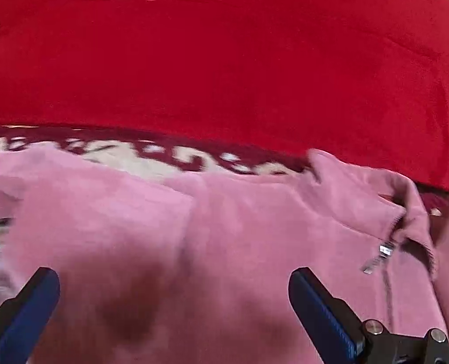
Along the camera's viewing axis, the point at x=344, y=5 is 40 centimetres out.
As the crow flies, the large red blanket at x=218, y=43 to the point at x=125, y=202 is 33 centimetres.
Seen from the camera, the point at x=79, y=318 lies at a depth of 12 centimetres.
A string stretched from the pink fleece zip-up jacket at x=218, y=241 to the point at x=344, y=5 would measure 49 centimetres.
